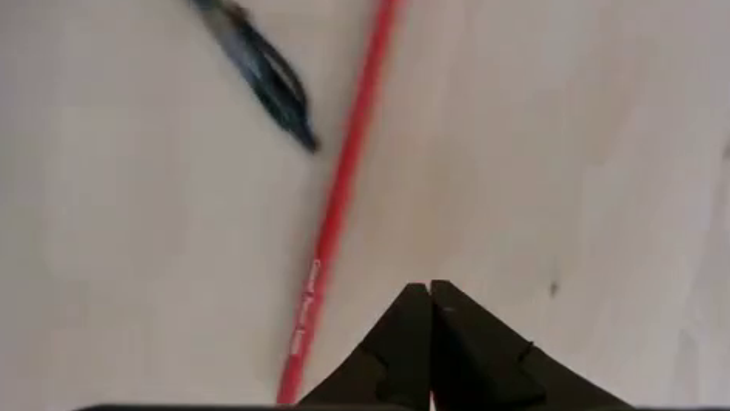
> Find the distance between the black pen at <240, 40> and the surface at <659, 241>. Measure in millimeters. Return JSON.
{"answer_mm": 159}
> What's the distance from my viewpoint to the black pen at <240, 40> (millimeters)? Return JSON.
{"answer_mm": 166}
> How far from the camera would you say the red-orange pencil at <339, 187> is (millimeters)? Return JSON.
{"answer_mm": 174}
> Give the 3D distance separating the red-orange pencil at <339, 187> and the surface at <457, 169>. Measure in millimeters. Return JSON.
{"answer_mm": 41}
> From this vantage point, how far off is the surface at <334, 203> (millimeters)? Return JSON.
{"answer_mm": 175}
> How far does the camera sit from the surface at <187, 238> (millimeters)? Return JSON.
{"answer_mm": 178}
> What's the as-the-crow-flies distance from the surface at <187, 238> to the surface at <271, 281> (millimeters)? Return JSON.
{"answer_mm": 33}
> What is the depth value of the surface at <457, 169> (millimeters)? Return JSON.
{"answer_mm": 172}
